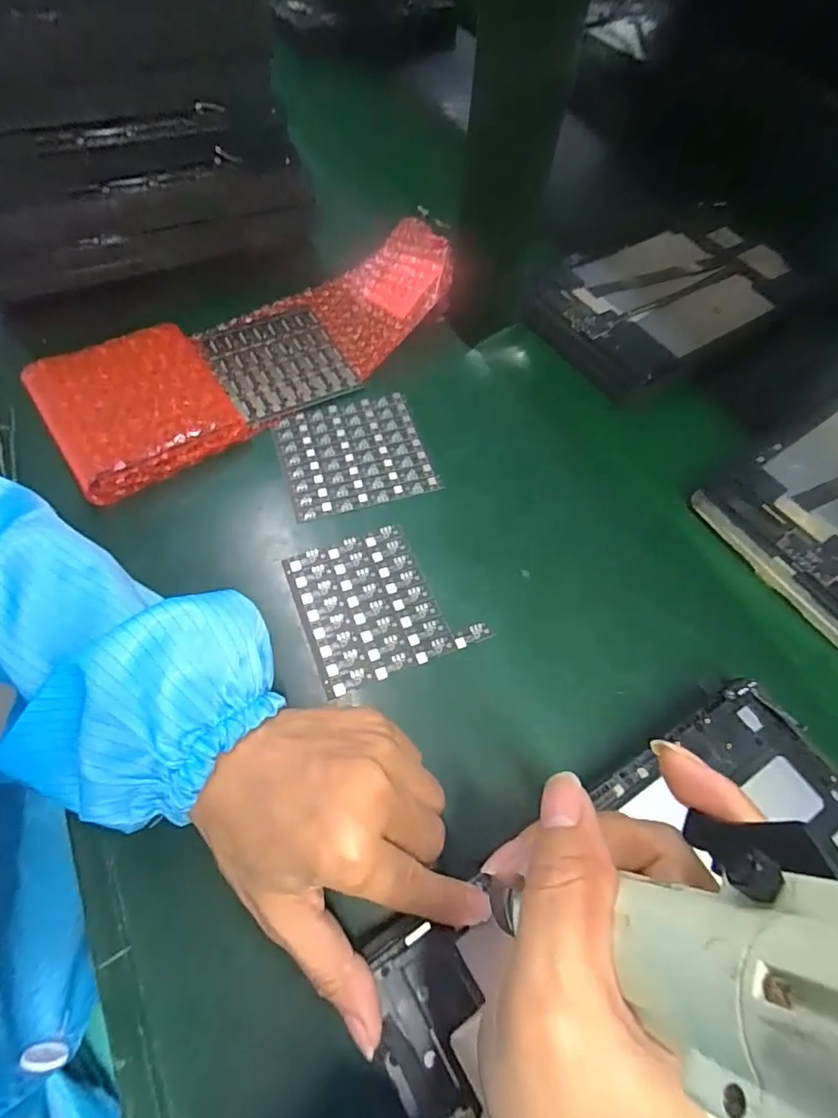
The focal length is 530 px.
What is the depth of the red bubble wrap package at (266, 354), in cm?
41.2
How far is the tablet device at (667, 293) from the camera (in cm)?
47.2
